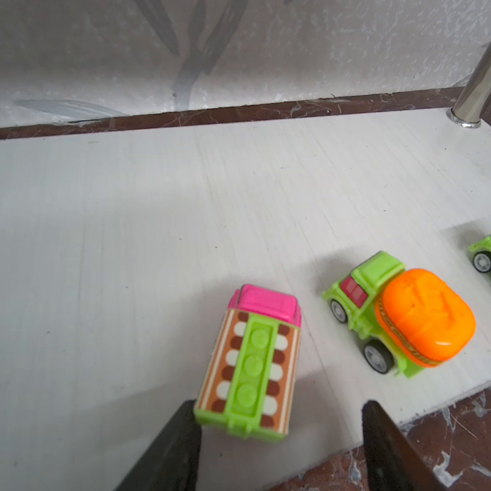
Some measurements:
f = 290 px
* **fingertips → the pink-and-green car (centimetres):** 2.5
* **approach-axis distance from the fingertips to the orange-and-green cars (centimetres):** 1.6
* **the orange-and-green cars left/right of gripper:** right
